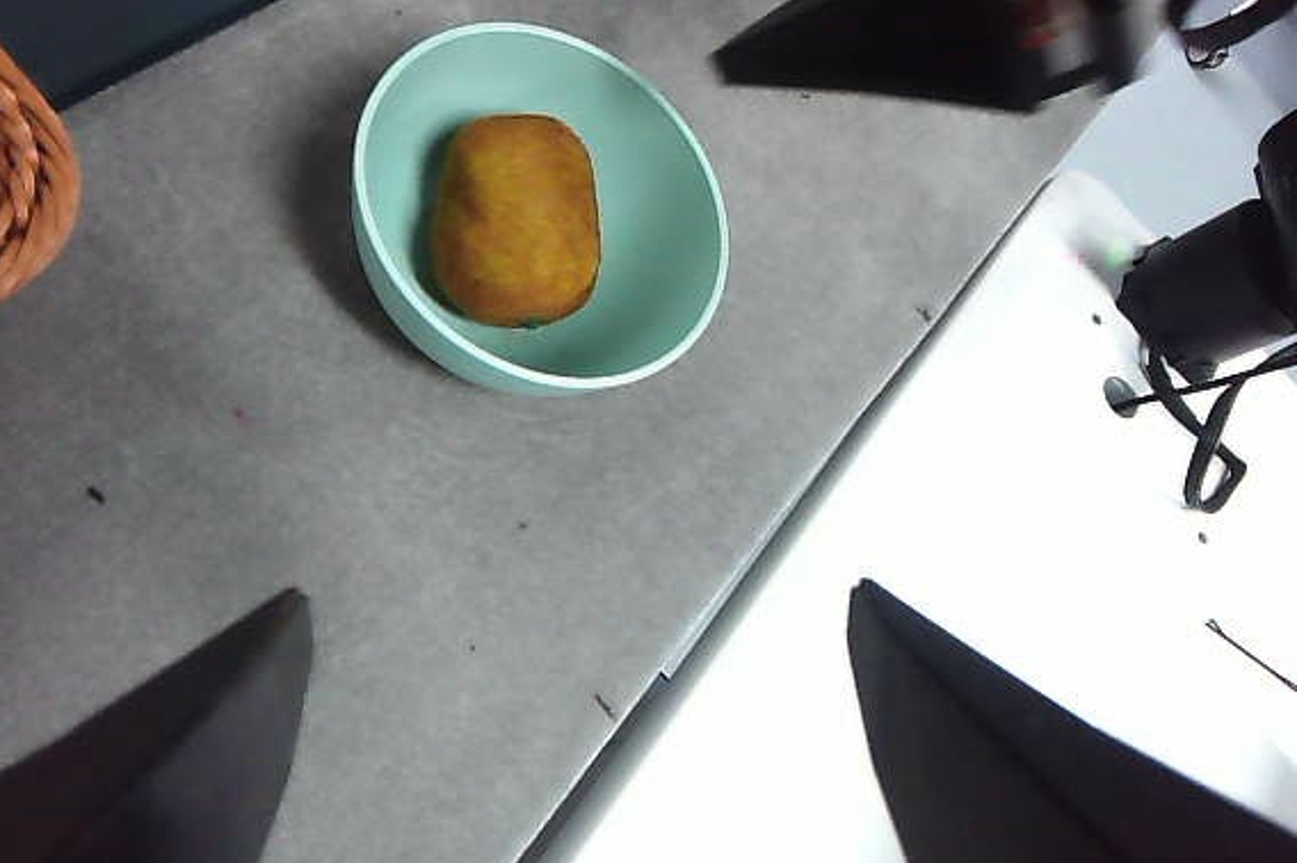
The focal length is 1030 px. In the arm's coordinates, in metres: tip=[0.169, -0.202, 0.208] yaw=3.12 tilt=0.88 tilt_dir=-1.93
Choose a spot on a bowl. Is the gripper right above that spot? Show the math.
Bowl: at (670, 252)
Going straight down, the gripper lands at: (332, 760)
Offset right in the picture ≈ 0.089 m
Offset up in the picture ≈ 0.157 m
Picture right, in the arm's axes = (cos(yaw), sin(yaw)) = (cos(3.12), sin(3.12)) = (-1.000, 0.022)
Picture up, in the arm's axes = (-sin(yaw), cos(yaw)) = (-0.022, -1.000)
Move = offset right * picture right + offset up * picture up = 0.089 * (-1.000, 0.022) + 0.157 * (-0.022, -1.000) = (-0.092, -0.155) m
Target = tip + move = (0.169, -0.202) + (-0.092, -0.155) = (0.077, -0.357) m
Length of the move = sqrt((-0.092)^2 + (-0.155)^2) = 0.180 m
Lined up (within 0.02 m)? 0.180 >= 0.02, so no
